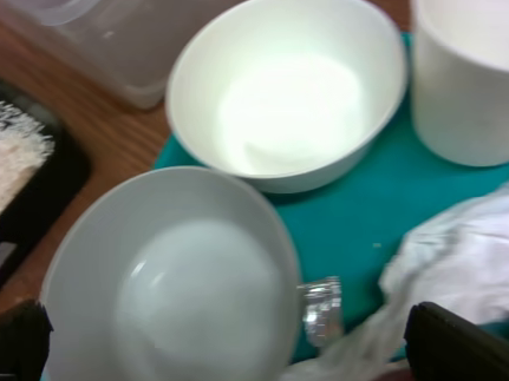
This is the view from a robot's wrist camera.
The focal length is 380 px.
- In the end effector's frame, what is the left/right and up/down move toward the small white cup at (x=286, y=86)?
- right 3.6 cm, then up 2.5 cm
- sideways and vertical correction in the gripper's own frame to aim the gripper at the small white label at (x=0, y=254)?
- left 13.7 cm, then down 6.4 cm
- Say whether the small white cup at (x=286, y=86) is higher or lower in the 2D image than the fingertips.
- higher
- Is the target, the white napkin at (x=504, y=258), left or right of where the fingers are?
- right
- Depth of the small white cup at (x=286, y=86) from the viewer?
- roughly 24.1 cm
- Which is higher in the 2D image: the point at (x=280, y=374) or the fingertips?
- the fingertips
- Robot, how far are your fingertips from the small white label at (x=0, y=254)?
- roughly 19.1 cm
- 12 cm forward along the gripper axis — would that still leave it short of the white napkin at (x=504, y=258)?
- no
